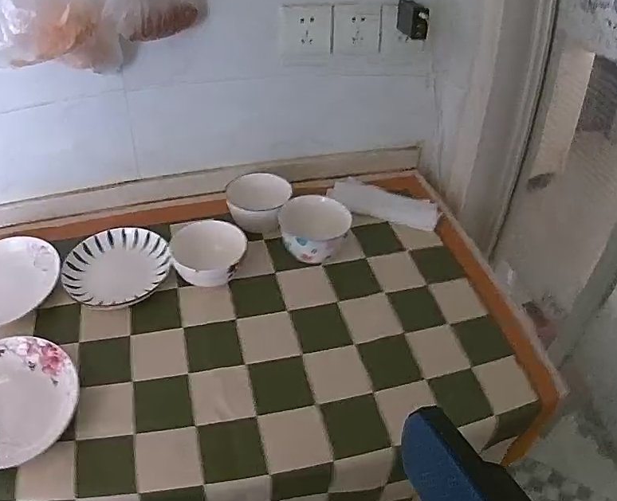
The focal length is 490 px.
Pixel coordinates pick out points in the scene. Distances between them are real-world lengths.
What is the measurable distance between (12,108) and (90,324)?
15.19 inches

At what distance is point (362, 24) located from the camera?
30.58 inches

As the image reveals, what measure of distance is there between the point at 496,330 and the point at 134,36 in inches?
26.28

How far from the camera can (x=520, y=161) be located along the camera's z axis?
0.810m

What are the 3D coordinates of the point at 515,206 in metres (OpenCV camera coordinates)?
(0.387, -0.081, 0.859)

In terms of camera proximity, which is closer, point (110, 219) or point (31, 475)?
point (31, 475)

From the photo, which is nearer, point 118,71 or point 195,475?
point 195,475

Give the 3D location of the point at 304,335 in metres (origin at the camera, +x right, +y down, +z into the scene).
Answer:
(-0.004, 0.115, 0.667)

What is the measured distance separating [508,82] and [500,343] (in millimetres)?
416

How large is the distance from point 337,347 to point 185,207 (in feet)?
1.282

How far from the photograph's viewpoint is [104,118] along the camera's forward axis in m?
0.750

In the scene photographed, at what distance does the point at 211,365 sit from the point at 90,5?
49.8 cm

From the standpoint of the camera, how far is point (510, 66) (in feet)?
2.392

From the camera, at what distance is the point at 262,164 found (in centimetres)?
90.4

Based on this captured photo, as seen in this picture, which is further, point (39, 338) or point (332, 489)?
point (39, 338)

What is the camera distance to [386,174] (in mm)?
979

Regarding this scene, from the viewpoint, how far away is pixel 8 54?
519 millimetres

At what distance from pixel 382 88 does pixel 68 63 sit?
543 mm

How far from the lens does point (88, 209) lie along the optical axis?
839mm

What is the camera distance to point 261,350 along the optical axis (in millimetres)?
643

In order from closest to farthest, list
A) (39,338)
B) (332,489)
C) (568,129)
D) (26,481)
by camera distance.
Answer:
(26,481) < (332,489) < (39,338) < (568,129)

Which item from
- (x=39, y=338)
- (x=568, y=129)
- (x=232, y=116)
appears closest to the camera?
(x=39, y=338)

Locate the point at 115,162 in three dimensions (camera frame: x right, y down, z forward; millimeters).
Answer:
(-334, -159, 812)
